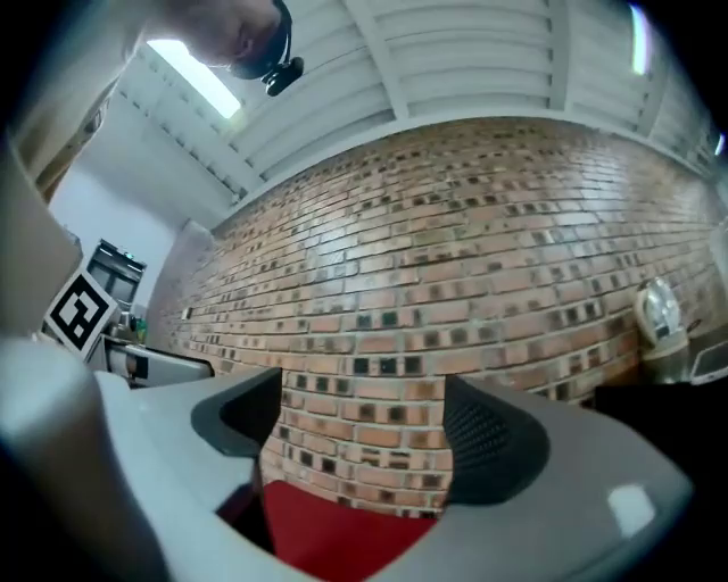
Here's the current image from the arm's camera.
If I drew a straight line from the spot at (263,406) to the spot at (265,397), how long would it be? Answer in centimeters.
approx 0.4 centimeters
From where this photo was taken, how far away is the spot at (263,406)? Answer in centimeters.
Around 5.7 centimeters.
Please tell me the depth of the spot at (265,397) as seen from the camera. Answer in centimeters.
Depth: 5.9 centimeters.
